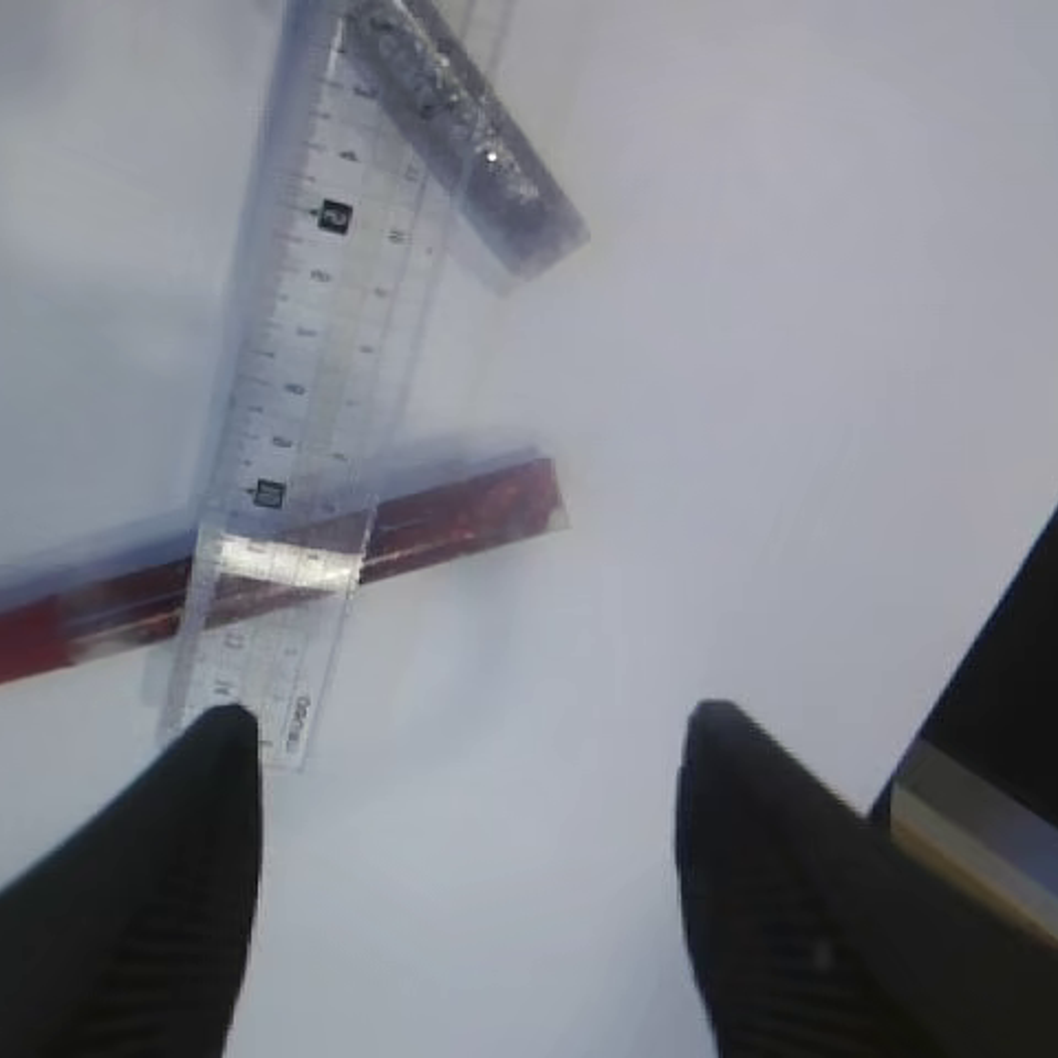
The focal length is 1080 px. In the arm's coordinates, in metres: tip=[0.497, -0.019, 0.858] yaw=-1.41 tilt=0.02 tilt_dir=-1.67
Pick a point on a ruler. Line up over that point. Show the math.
Ruler: pixel (349, 221)
Where the gripper would land: (458, 489)
Error right in the picture ≈ -0.020 m
Error up in the picture ≈ 0.048 m
Picture right, in the arm's axes = (cos(yaw), sin(yaw)) = (cos(-1.41), sin(-1.41)) = (0.160, -0.987)
Picture up, in the arm's axes = (-sin(yaw), cos(yaw)) = (0.987, 0.160)
Move = error right × picture right + error up × picture up = -0.020 × (0.160, -0.987) + 0.048 × (0.987, 0.160) = (0.044, 0.027) m
New position = tip + move = (0.497, -0.019) + (0.044, 0.027) = (0.541, 0.008) m
Length of the move = √(0.044² + 0.027²) = 0.052 m
Lined up before the move (within 0.02 m)? 0.052 ≥ 0.02, so no
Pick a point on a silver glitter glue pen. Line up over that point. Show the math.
Silver glitter glue pen: pixel (441, 104)
Where the gripper would land: (458, 489)
Error right in the picture ≈ -0.003 m
Error up in the picture ≈ 0.067 m
Picture right, in the arm's axes = (cos(yaw), sin(yaw)) = (cos(-1.41), sin(-1.41)) = (0.160, -0.987)
Picture up, in the arm's axes = (-sin(yaw), cos(yaw)) = (0.987, 0.160)
Move = error right × picture right + error up × picture up = -0.003 × (0.160, -0.987) + 0.067 × (0.987, 0.160) = (0.066, 0.014) m
New position = tip + move = (0.497, -0.019) + (0.066, 0.014) = (0.563, -0.005) m
Length of the move = √(0.066² + 0.014²) = 0.067 m
Lined up before the move (within 0.02 m)? 0.067 ≥ 0.02, so no
